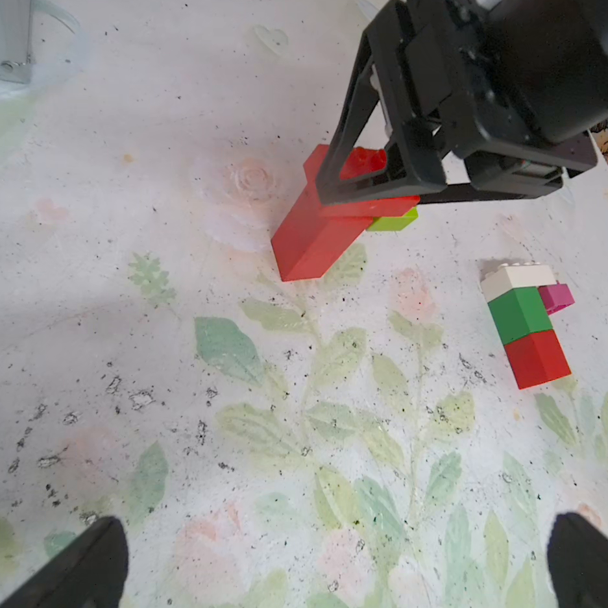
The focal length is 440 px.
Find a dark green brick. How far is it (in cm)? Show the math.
Pixel: (520, 312)
Edges: (495, 322), (543, 305)
Size in pixels = √((543 - 495)² + (322 - 305)²) = 51 px
True size ≈ 4.3 cm
Distance = focal length · true size / size in pixels = 440 · 4.3 / 51 = 37.1 cm
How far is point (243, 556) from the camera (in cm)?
23.2
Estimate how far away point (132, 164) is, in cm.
29.1
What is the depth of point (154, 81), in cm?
32.7
